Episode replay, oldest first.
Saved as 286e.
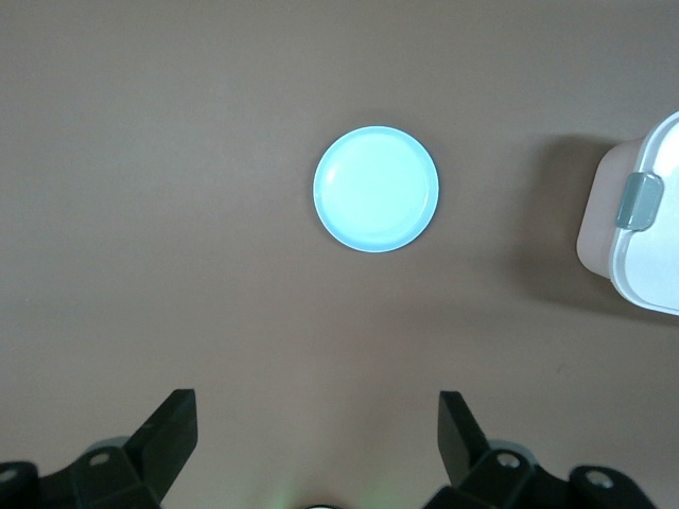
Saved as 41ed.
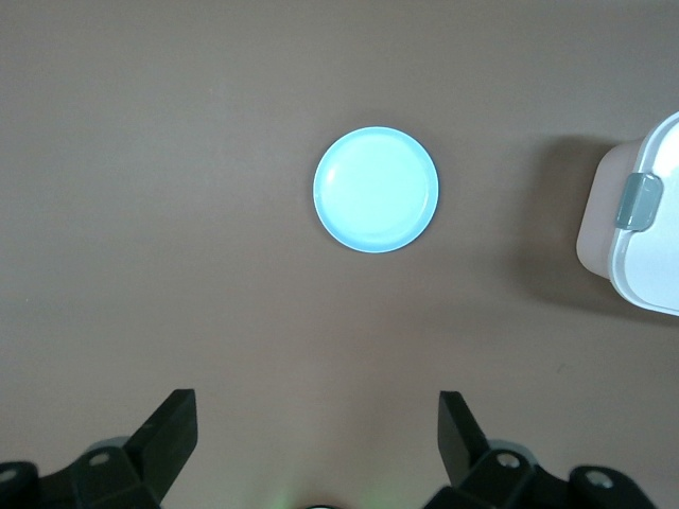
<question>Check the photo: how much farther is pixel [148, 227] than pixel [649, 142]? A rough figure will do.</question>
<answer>19 centimeters.</answer>
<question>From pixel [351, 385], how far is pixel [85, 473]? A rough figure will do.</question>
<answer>61 centimeters.</answer>
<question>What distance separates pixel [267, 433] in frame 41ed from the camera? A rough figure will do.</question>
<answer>70 centimeters.</answer>
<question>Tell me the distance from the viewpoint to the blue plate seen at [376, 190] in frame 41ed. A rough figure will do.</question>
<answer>62 centimeters.</answer>
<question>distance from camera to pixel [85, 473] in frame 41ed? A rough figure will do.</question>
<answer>10 centimeters.</answer>
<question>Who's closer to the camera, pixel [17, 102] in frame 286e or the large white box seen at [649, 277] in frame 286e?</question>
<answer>The large white box seen at [649, 277] in frame 286e.</answer>
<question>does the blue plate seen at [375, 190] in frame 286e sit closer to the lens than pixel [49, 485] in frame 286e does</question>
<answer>No.</answer>
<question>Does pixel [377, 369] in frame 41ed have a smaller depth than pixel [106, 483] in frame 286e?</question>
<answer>No.</answer>
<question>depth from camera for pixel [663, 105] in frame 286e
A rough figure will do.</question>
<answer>59 centimeters.</answer>
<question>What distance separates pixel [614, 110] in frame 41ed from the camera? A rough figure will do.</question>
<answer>60 centimeters.</answer>
